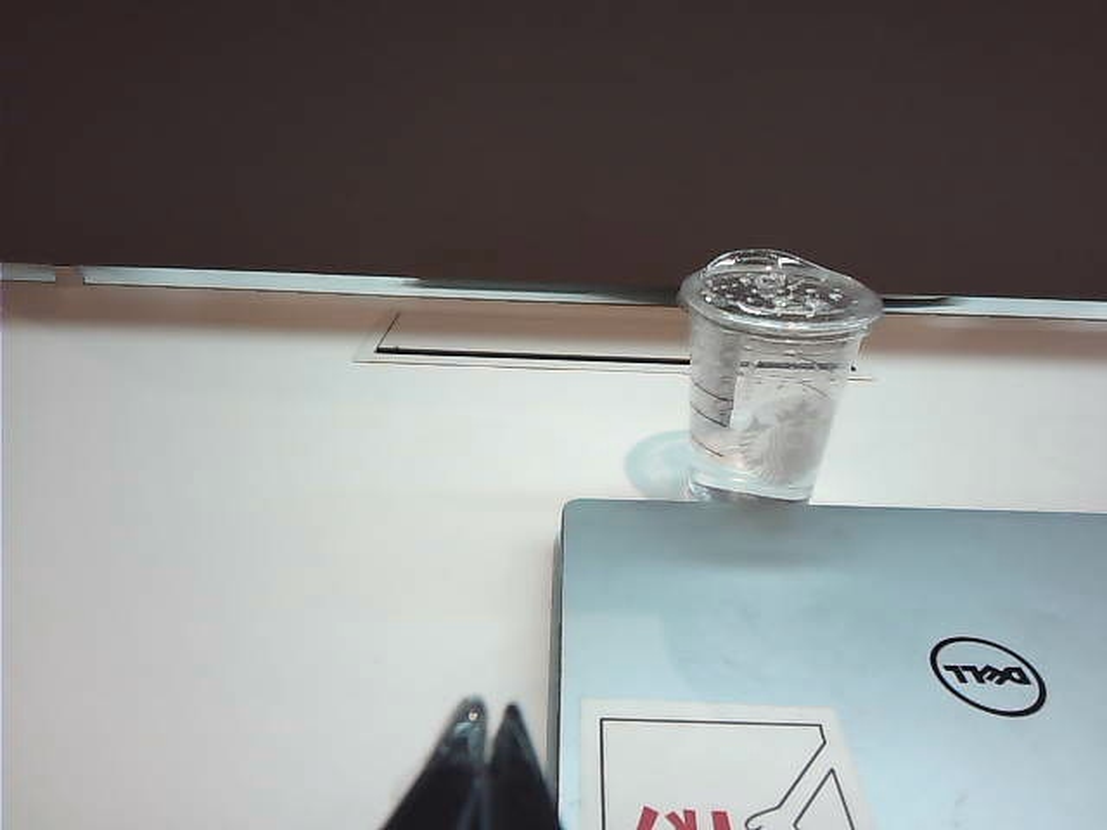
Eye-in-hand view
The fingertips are 16.1 cm off the tabletop.
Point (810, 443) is 5.3 cm above the tabletop.
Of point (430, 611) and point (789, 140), point (789, 140) is higher.
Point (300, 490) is 0.0 cm above the tabletop.
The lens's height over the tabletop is 23.8 cm.
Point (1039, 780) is 1.8 cm above the tabletop.
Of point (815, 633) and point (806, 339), point (806, 339) is higher.
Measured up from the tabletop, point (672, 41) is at 22.0 cm.
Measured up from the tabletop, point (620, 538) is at 1.8 cm.
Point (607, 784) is 1.9 cm above the tabletop.
